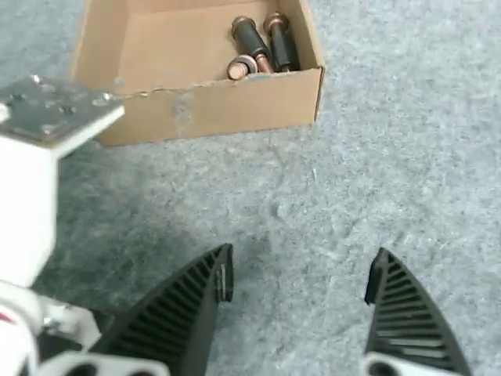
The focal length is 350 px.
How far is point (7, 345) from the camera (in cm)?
8.4
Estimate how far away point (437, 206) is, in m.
0.212
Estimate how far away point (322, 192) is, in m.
0.219
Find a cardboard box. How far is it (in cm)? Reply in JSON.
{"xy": [162, 54], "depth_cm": 28.9}
